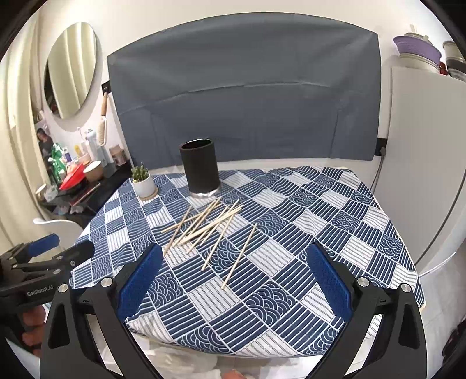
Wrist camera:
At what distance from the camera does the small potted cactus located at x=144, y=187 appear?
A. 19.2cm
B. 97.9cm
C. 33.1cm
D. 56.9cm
D
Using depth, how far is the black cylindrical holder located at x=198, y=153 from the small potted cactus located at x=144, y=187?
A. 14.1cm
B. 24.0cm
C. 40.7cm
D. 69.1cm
B
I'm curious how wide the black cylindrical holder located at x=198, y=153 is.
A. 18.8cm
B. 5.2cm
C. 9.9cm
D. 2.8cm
C
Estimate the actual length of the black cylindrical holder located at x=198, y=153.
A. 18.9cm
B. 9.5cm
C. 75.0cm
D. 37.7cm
A
